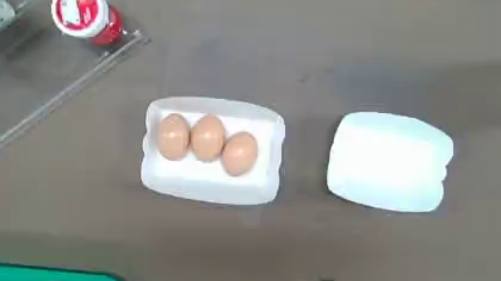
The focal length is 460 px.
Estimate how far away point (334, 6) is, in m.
0.582
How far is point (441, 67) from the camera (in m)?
0.588
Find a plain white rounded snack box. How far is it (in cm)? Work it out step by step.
Position in the image: (391, 162)
Edges: (329, 150), (446, 173)
Size in pixels = sqrt((446 - 329)^2 + (173 - 150)^2) = 119 px
Actual size ≈ 15.2 cm
Distance = focal length * actual size / size in pixels = 460 * 15.2 / 119 = 58.8 cm
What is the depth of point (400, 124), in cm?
57.7
